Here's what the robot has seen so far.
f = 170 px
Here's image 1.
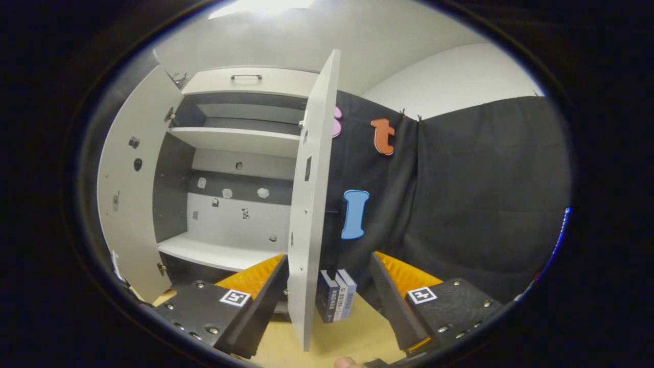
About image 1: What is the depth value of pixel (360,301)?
The depth is 63.1 cm.
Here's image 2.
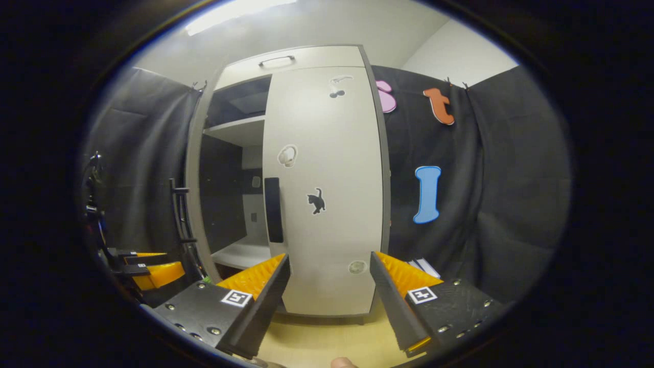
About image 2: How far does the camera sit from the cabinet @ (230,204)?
I'd estimate 53.4 cm.
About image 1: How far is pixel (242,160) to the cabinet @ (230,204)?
They're about 22.1 cm apart.
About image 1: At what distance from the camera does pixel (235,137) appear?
44.0 cm from the camera.
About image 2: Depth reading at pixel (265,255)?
Its depth is about 46.8 cm.
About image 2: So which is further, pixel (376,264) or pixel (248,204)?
Pixel (248,204) is further.
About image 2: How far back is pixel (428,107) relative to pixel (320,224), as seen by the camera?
I'd say 33.4 cm.
